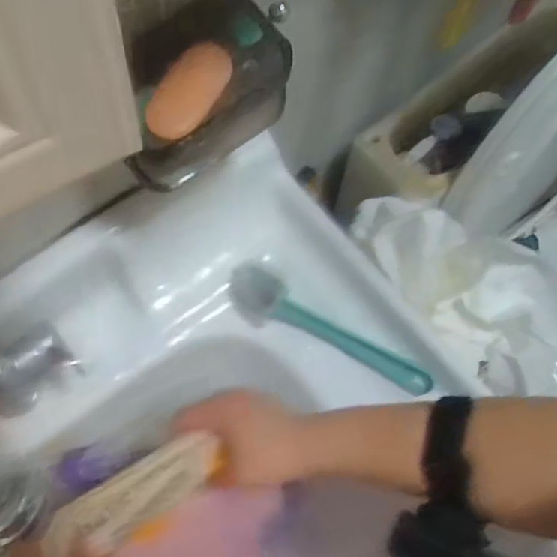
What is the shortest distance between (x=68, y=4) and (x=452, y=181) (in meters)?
0.647

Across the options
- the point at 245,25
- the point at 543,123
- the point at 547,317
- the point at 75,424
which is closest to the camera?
the point at 245,25

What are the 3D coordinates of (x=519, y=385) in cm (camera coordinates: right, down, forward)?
(25.3, 11.7, 67.1)

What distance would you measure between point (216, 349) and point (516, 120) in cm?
39.7

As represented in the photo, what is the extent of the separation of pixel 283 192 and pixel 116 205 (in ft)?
0.562

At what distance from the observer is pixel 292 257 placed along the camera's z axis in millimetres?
631

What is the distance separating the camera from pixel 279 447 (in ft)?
1.414

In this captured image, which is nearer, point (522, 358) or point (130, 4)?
point (130, 4)

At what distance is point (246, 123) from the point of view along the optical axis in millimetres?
455

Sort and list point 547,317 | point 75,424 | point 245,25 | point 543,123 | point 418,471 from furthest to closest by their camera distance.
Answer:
point 547,317 → point 543,123 → point 75,424 → point 245,25 → point 418,471

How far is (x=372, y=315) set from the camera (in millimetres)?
611

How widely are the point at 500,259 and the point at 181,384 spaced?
0.356 meters

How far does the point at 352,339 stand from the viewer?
0.595 meters

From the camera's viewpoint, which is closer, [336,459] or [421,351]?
[336,459]

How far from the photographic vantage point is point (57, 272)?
0.541m

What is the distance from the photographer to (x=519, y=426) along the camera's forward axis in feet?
1.418

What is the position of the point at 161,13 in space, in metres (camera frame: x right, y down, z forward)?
(-0.083, -0.181, 0.422)

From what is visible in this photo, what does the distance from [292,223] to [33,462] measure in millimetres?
344

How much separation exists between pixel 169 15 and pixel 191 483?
0.336 meters

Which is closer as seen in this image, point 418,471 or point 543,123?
point 418,471

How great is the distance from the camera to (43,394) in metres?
0.543

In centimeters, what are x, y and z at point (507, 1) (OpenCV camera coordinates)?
(18.6, -22.8, 54.7)

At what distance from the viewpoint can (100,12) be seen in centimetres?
16.4
